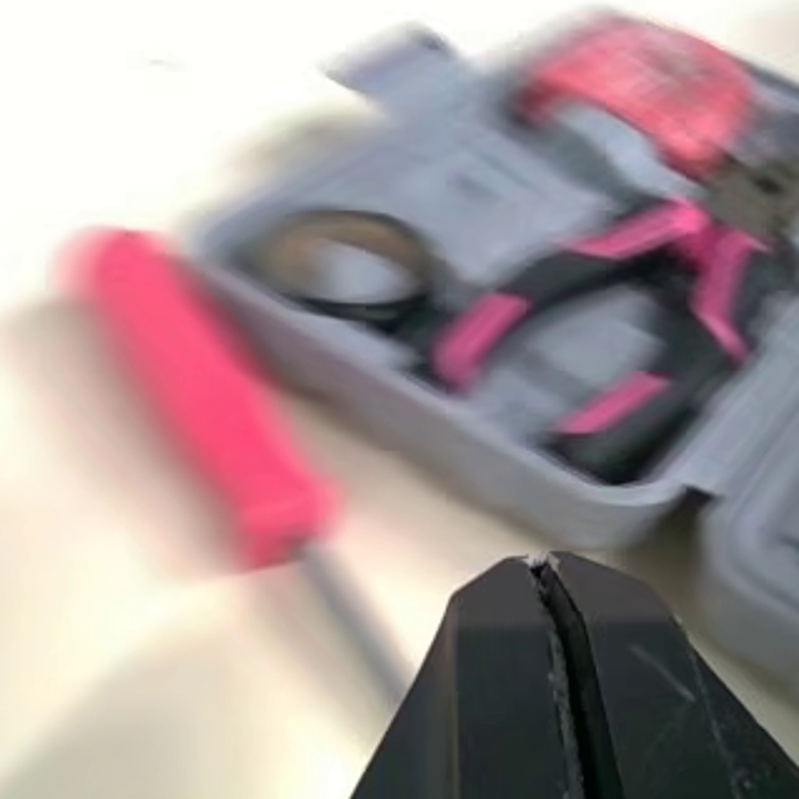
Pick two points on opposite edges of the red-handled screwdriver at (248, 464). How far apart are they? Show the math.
Physical size ≈ 1.8 cm
Edge pixels: (212, 487), (292, 437)
Size in the image = √((292 − 212)² + (487 − 437)²) = 94 px
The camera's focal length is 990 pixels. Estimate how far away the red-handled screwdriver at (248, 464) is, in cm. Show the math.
Depth = focal length × physical size / size in the image = 990 × 1.8 / 94 = 19.0 cm
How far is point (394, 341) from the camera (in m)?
0.21
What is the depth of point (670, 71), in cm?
28.8
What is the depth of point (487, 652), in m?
0.07
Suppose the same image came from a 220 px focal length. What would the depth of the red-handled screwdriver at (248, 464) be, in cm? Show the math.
Depth = focal length × physical size / size in the image = 220 × 1.8 / 94 = 4.2 cm
